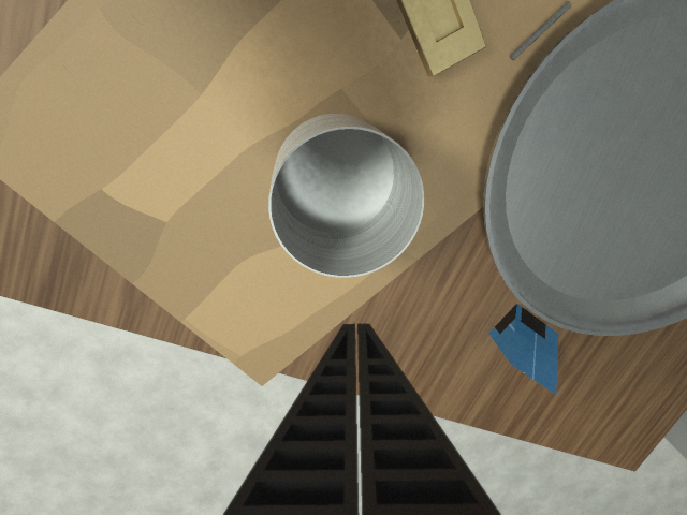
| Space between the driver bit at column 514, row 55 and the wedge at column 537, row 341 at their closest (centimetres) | 17 cm |
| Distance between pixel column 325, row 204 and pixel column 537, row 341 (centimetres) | 19 cm |
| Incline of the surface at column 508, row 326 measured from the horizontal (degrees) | 90° |
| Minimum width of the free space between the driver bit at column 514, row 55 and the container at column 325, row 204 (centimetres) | 9 cm |
